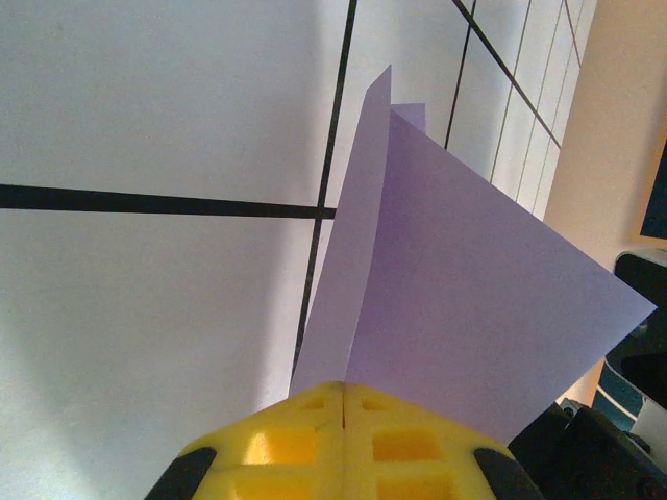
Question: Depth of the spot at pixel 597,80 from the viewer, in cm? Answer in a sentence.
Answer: The distance between the lens and the spot at pixel 597,80 is 55.6 cm.

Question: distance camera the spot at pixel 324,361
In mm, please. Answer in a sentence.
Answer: In this image, the depth of the spot at pixel 324,361 is roughly 122 mm.

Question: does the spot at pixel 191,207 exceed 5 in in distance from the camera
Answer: Nope.

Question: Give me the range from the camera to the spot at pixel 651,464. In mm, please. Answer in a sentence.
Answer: Relative to the camera, the spot at pixel 651,464 sits at a depth of 121 mm.

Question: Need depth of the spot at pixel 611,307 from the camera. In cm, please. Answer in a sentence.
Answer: The depth of the spot at pixel 611,307 is 10.4 cm.

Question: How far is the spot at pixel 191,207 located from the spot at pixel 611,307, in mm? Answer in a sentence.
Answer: Measured in 3D, the distance from the spot at pixel 191,207 to the spot at pixel 611,307 is 107 mm.

